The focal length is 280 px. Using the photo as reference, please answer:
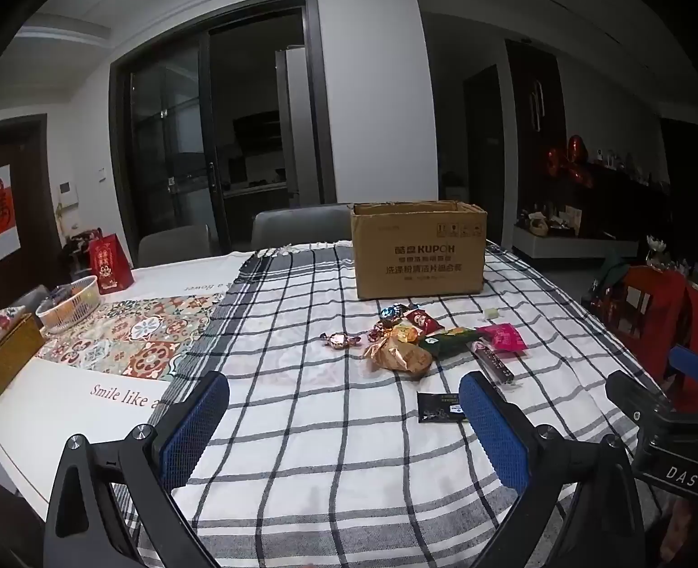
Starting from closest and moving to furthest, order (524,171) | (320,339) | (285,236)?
(320,339), (285,236), (524,171)

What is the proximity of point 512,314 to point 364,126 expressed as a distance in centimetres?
132.5

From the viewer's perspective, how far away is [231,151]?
3.308m

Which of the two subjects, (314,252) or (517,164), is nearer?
(314,252)

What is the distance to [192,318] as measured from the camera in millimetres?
483

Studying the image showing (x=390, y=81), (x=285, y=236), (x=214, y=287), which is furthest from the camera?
(x=390, y=81)

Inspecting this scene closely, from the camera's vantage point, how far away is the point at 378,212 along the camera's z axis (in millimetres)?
564

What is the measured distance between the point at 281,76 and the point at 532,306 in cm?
186.8

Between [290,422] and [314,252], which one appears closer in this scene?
[290,422]

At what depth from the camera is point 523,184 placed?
2.154m

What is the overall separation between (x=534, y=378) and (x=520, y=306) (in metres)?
0.185

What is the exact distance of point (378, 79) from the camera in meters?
1.234

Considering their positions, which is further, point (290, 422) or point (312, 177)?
point (312, 177)

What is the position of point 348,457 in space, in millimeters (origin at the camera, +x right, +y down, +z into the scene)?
(0, 159, 222)

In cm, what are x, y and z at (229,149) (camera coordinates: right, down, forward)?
(-164.4, -188.2, 328.2)

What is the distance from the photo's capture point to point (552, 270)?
2.218 metres

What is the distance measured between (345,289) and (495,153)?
9.577ft

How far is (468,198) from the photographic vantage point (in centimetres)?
341.1

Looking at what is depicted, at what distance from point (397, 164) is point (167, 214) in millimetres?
1554

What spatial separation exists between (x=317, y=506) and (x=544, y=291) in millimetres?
537

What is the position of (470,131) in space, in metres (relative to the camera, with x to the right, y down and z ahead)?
(1.569, -1.983, 2.974)

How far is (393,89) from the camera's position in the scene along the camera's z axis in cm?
126.0

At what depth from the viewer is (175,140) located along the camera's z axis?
1400 millimetres
